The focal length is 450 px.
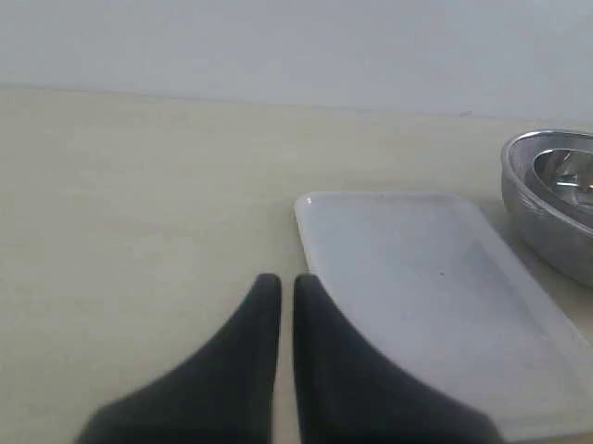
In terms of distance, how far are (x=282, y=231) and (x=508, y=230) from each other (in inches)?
8.61

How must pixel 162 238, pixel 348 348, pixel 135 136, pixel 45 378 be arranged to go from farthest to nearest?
pixel 135 136, pixel 162 238, pixel 45 378, pixel 348 348

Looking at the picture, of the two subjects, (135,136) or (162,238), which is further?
(135,136)

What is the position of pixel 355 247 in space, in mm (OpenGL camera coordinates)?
(52, -40, -392)

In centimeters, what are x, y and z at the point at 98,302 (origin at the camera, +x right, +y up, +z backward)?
(-13.3, -6.9, -31.3)

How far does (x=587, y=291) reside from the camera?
0.379 meters

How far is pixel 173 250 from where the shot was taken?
366 millimetres

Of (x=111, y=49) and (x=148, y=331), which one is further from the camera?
(x=111, y=49)

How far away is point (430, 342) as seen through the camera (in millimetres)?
314

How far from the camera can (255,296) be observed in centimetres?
9.9

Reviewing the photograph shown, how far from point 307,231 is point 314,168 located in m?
0.119

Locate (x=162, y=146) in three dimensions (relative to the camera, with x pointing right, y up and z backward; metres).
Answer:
(-0.146, 0.060, -0.506)

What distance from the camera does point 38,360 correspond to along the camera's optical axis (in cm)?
27.2

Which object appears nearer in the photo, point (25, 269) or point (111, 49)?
point (25, 269)

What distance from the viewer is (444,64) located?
63.7 centimetres

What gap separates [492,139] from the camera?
0.628 meters

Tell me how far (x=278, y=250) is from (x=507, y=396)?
7.52 inches

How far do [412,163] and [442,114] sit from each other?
18.5 cm

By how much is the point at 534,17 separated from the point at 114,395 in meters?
0.651

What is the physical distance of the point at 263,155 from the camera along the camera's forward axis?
516 mm

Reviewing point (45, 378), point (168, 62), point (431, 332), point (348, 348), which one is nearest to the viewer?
point (348, 348)

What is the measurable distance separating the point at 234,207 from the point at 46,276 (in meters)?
0.161

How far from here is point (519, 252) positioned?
1.353ft
